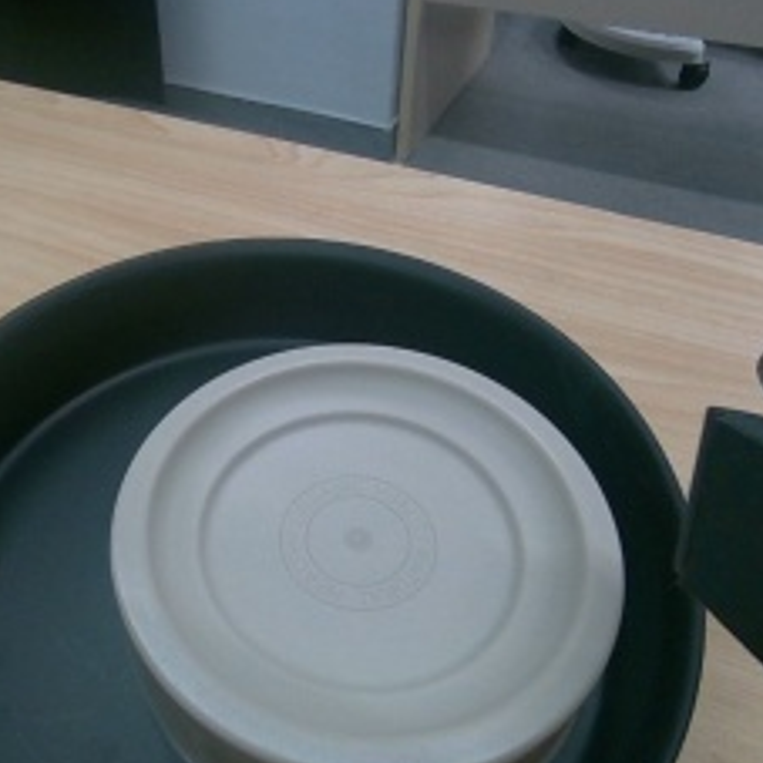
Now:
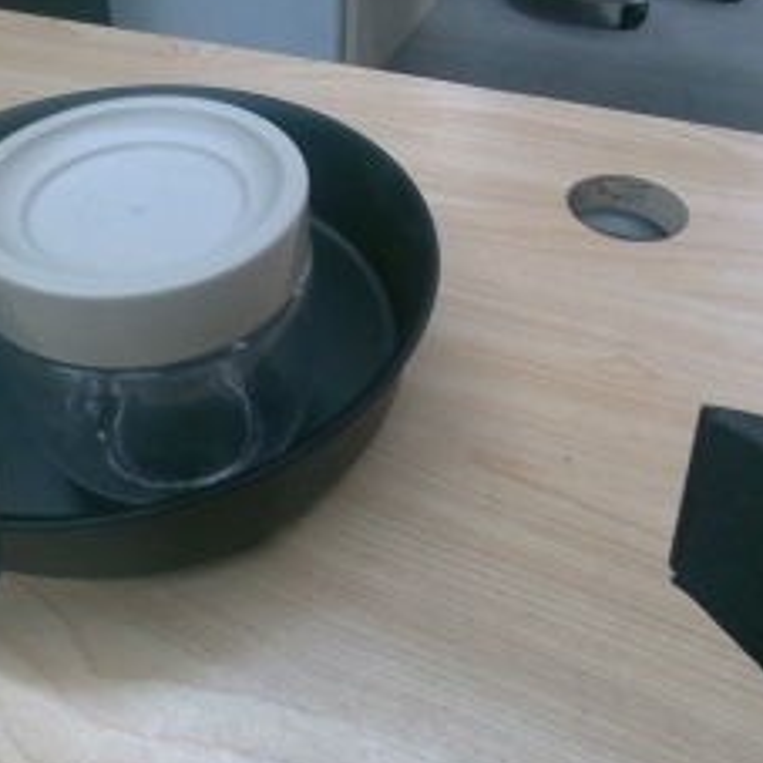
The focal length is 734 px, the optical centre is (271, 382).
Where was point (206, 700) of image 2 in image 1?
out of view
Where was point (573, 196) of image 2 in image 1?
[761, 367]
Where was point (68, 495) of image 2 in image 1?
out of view
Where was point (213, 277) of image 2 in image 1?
[529, 739]
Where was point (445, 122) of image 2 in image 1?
[594, 261]
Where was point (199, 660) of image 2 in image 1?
out of view
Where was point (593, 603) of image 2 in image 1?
out of view
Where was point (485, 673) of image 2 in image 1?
out of view
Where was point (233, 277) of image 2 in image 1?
[551, 728]
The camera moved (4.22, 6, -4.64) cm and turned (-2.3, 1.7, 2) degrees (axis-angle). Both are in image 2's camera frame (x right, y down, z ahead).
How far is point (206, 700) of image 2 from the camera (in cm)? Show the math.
In image 1: out of view, so can't triangulate
Depth ≈ 18.5 cm
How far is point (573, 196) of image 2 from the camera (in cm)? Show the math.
In image 1: (761, 367)
Lens distortion: small
Without the rotation = (761, 367) rotated by (2.3, -1.7, -2) degrees = (730, 322)
Parallax in x = 730 − 573 = 157 px
Pixels from centre = 730 − 271 = 459 px
Depth = (focal length × move right − pixels from centre × move ahead) ÷ parallax = (734 × 4.22 − 459 × (-4.64)) ÷ 157 = (3097.48 − (-2129.76)) ÷ 157 = 5227.24 ÷ 157 = 33.3 cm
